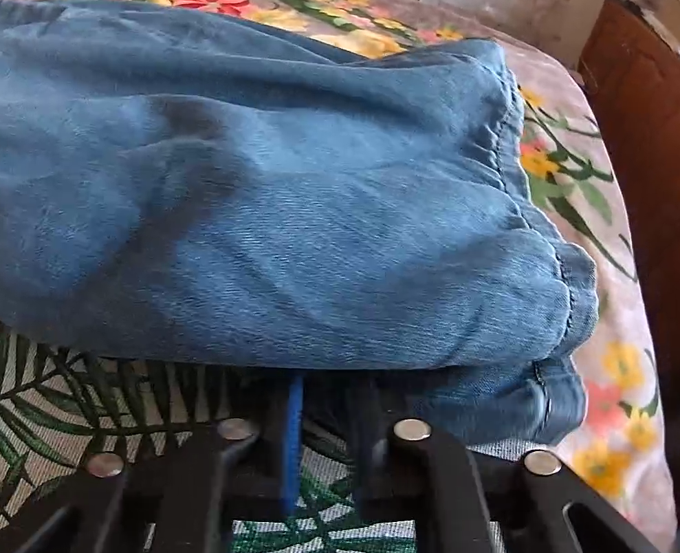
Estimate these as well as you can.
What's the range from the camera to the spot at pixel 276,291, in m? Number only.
0.092
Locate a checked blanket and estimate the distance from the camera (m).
Can't see any checked blanket.
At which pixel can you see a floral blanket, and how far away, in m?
600,391, 0.446 metres
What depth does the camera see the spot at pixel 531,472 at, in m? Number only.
0.066
